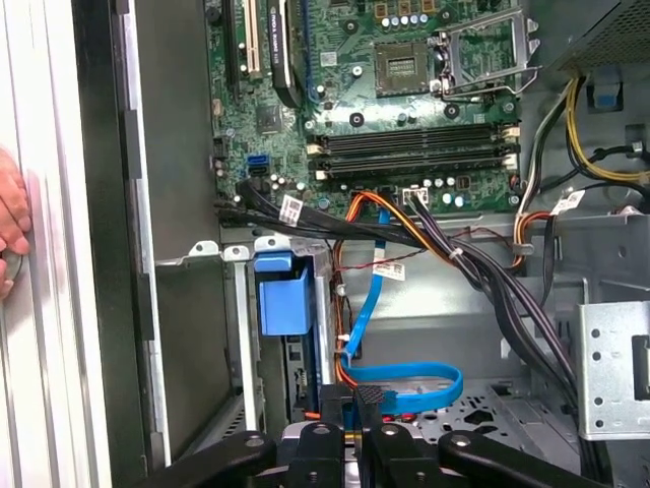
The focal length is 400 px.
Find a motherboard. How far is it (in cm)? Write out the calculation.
Location: (343, 97)
Edge pixels: (211, 108), (518, 108)
Apparent span = 518 − 211 = 307 px
True span ≈ 24.6 cm
Distance from the camera = focal length × true span / apparent span = 400 × 24.6 / 307 = 32.1 cm
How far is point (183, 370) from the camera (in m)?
0.25
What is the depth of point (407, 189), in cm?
30.2
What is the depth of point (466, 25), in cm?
30.8
